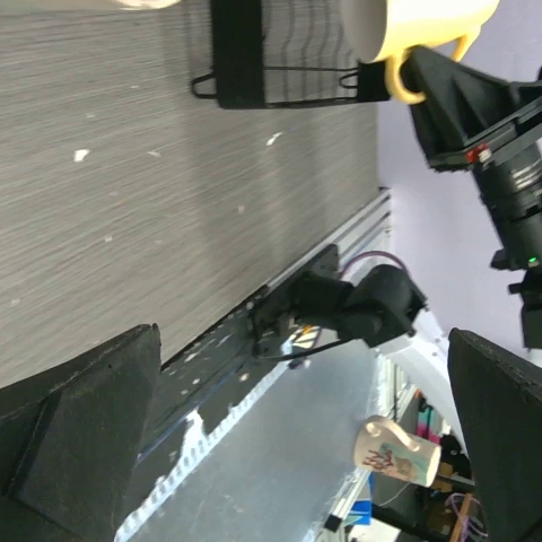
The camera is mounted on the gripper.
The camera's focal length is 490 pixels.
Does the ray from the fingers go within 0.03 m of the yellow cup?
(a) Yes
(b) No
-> b
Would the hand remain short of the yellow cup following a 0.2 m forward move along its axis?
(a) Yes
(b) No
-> a
